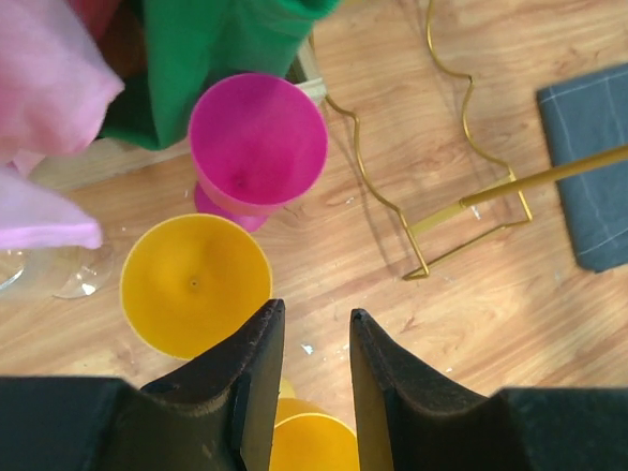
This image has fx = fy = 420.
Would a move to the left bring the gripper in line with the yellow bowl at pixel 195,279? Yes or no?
Yes.
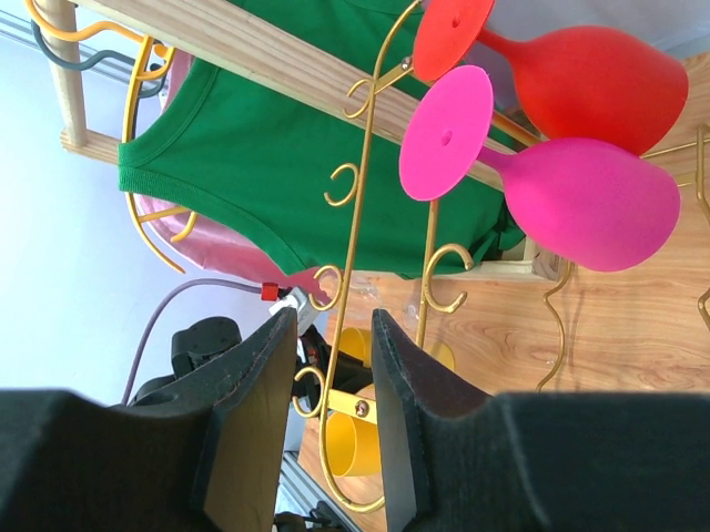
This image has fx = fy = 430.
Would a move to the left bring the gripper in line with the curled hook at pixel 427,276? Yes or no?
No.
